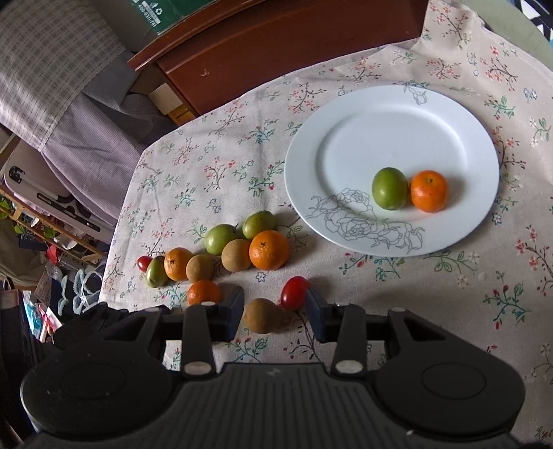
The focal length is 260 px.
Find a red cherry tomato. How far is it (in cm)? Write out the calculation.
Pixel: (294, 293)
Edges: (287, 310), (301, 276)
Size in the image = sqrt((301 - 287)^2 + (310 - 276)^2) = 37 px
Physical size ≈ 2.7 cm
Depth = focal length * physical size / size in the image = 260 * 2.7 / 37 = 19.0 cm
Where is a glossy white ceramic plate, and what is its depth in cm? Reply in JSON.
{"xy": [432, 117], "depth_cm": 20.6}
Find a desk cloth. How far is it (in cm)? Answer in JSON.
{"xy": [225, 162], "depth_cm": 31.5}
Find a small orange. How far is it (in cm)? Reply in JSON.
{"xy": [429, 191], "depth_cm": 15.9}
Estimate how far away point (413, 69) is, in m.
0.25
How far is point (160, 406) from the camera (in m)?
0.04
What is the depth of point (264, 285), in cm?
21.2
